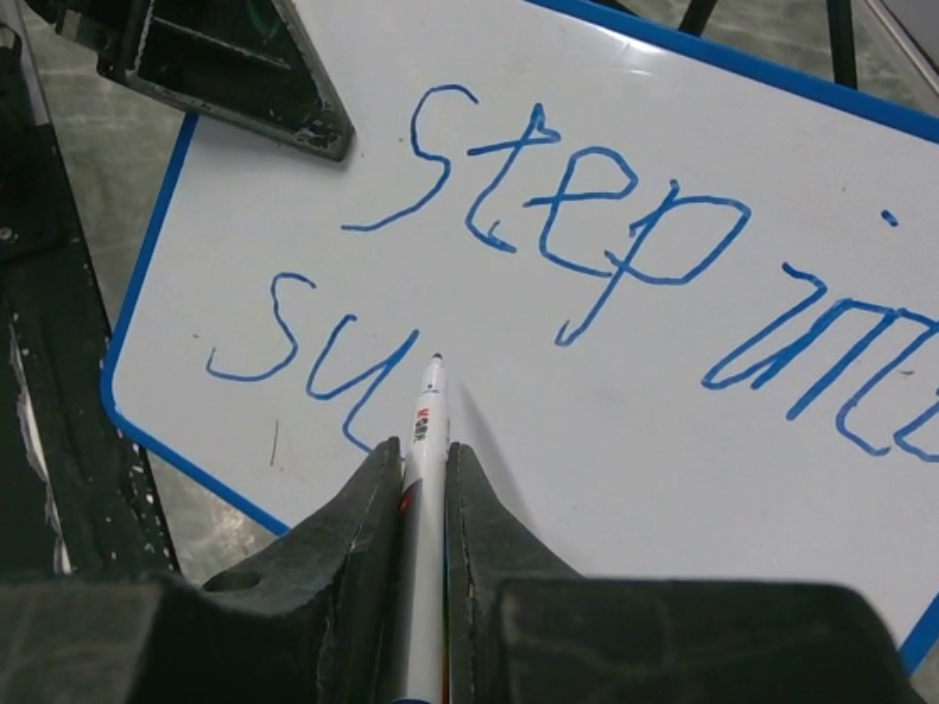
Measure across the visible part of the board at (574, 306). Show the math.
Actual size ≈ 16.3 cm
Opposite edges: (530, 517), (636, 18)
Apparent size = √((636 − 530)² + (517 − 18)²) = 510 px
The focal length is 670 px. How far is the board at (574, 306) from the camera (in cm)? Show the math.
Depth = focal length × actual size / apparent size = 670 × 16.3 / 510 = 21.4 cm
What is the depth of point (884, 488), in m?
0.192
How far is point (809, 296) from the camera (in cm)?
19.5
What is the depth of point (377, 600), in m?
0.093
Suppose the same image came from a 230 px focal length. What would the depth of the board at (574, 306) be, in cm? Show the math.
Depth = focal length × actual size / apparent size = 230 × 16.3 / 510 = 7.4 cm
